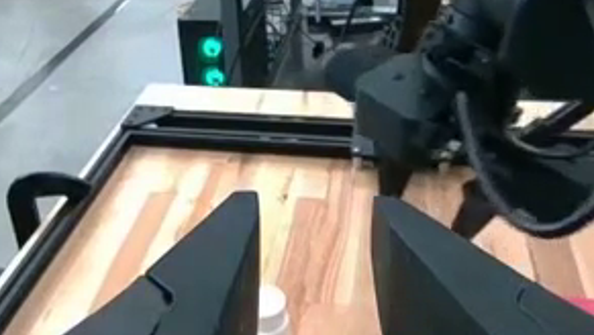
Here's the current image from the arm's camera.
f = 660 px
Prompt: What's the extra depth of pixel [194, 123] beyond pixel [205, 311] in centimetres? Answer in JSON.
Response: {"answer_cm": 85}

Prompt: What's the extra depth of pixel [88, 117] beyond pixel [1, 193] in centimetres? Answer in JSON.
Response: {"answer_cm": 47}

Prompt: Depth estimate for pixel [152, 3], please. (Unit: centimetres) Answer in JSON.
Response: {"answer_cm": 406}

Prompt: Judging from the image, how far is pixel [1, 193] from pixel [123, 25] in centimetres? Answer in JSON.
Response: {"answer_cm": 167}

